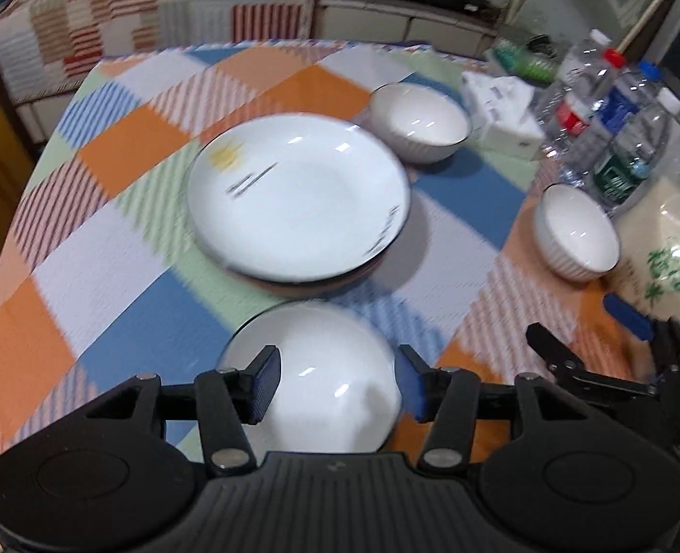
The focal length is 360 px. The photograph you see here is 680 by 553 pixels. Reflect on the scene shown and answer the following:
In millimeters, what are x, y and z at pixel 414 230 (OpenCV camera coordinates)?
(76, -47, 365)

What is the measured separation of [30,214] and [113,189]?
4.69 inches

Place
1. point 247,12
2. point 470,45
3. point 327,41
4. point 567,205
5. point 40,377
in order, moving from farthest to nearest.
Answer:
point 470,45, point 247,12, point 327,41, point 567,205, point 40,377

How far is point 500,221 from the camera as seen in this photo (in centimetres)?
39.1

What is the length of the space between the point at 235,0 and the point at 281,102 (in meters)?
0.911

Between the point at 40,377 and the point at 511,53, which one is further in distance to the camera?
the point at 511,53

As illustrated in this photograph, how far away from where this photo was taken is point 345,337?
24.8 cm

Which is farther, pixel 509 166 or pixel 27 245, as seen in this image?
pixel 509 166

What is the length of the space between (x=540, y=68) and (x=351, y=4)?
0.901 meters

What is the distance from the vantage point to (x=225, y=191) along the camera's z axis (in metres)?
0.324

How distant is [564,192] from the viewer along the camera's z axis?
1.172 ft

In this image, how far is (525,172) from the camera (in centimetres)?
44.5

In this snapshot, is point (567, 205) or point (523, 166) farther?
point (523, 166)

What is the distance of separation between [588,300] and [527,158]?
22.4 centimetres

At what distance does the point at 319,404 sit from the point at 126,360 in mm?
166

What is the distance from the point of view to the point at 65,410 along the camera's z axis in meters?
0.227

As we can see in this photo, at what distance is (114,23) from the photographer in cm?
86.2

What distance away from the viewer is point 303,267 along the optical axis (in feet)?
1.005

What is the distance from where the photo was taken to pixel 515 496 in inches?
1.86

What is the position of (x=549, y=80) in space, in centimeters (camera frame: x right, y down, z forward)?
(35.4, -32.6, 46.7)

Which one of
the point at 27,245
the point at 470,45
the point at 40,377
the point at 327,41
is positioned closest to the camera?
the point at 40,377

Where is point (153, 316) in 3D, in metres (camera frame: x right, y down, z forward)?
(-0.161, 0.035, 0.283)

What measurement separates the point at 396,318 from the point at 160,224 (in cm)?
24.5
